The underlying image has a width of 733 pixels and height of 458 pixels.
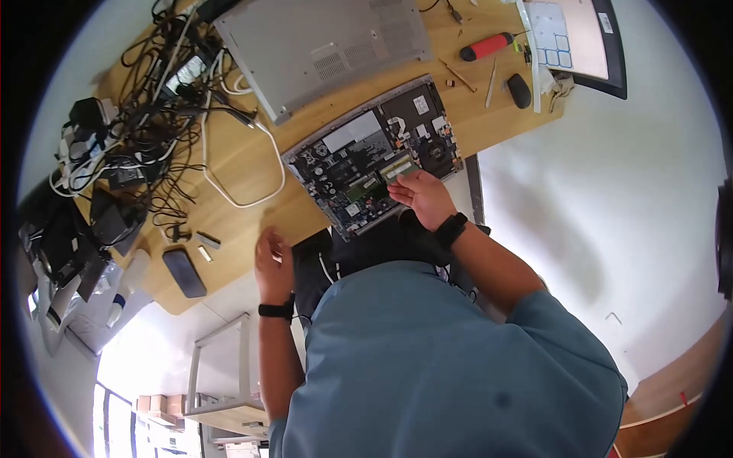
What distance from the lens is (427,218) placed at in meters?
0.42

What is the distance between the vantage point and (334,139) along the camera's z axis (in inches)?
15.11

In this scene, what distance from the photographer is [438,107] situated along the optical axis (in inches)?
15.98

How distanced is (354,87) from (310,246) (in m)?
0.51

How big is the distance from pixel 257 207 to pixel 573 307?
1.01 meters

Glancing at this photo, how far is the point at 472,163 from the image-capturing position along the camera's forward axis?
1277 millimetres

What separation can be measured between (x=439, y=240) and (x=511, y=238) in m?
0.87

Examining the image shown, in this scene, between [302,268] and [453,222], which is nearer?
[453,222]

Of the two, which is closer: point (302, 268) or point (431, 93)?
point (431, 93)

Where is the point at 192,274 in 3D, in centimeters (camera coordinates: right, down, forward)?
(-42.8, 8.4, 42.5)

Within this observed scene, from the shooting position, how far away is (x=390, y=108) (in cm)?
38.0

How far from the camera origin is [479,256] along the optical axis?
0.38 metres

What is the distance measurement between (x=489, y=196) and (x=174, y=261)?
144.7 cm

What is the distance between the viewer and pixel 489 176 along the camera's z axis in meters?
1.15

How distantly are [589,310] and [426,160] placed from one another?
0.83m

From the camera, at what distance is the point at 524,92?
42.9 cm

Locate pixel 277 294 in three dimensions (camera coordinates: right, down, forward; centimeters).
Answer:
(-17.4, 9.8, 38.7)

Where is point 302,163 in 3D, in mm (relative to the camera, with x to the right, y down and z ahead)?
(-129, -134, 391)

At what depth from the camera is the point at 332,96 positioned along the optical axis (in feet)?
1.16

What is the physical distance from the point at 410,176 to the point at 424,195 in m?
0.06

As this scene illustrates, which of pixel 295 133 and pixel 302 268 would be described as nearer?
pixel 295 133
